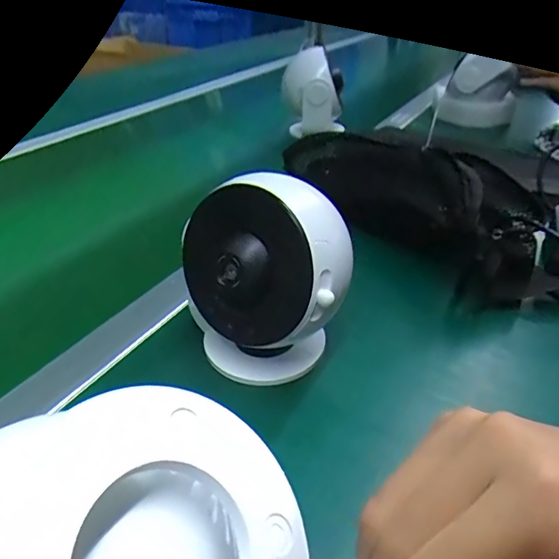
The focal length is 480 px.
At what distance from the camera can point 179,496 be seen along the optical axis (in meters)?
0.137

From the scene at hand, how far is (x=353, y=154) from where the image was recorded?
1.638 ft

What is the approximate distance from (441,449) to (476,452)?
13 mm

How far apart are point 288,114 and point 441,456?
2.212ft

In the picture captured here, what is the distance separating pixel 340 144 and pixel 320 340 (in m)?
0.265

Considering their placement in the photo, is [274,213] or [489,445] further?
[274,213]

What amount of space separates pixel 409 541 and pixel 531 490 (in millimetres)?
35

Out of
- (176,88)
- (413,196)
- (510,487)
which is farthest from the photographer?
(176,88)

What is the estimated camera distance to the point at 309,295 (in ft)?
0.866

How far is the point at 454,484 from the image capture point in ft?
0.424

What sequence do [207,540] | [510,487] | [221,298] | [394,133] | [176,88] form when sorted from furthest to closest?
[176,88], [394,133], [221,298], [207,540], [510,487]

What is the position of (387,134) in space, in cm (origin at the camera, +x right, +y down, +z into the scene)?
(15.0, -20.2, 66.7)

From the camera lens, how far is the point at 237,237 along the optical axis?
0.276m

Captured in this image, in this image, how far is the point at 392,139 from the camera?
653mm

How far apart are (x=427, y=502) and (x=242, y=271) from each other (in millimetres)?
168

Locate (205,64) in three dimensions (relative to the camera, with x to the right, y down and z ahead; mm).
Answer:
(-130, -379, 847)

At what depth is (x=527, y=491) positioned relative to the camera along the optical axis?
0.371 feet

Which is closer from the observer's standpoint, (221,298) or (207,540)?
(207,540)

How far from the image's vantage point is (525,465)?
0.118 meters

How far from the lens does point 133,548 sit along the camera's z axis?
124 millimetres

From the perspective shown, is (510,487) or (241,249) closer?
(510,487)

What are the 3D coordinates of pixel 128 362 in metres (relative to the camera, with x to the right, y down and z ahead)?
(-0.099, 0.054, 0.313)

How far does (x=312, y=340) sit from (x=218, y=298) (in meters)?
0.079
